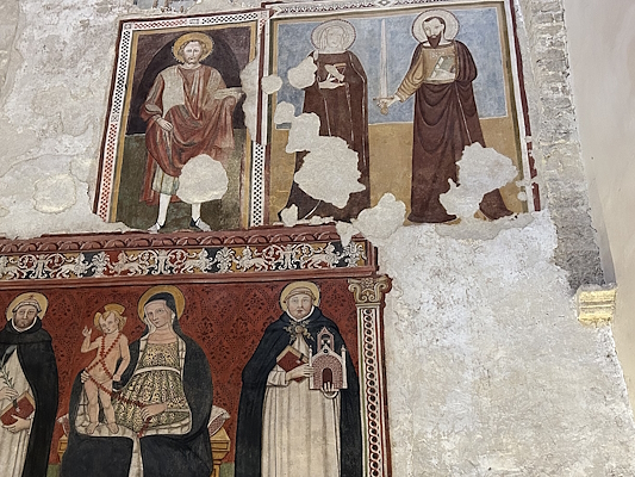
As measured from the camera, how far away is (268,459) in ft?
13.1

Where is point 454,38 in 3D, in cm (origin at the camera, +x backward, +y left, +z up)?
(-514, -80, 117)

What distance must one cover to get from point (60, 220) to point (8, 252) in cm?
31

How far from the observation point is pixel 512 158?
469 cm

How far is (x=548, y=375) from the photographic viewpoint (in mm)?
4098

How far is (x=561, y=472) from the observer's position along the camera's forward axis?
153 inches

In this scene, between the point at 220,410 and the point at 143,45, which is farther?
the point at 143,45

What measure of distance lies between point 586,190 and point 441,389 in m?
1.32

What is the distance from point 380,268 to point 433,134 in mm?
890

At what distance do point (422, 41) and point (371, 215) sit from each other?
124 centimetres

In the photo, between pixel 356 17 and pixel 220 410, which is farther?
pixel 356 17

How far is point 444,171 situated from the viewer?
4.68m

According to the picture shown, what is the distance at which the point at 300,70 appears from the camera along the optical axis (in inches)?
201

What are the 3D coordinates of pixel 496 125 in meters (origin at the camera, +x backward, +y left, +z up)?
(-4.80, -0.98, 0.61)

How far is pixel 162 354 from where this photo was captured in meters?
4.29

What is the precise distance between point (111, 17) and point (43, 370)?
2.34 meters

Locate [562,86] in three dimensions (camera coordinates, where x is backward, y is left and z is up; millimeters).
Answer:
(-4886, -1361, 843)

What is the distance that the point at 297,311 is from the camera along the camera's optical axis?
14.2 ft

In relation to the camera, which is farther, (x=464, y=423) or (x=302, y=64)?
(x=302, y=64)

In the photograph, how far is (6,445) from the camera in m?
4.13

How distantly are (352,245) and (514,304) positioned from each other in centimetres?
85
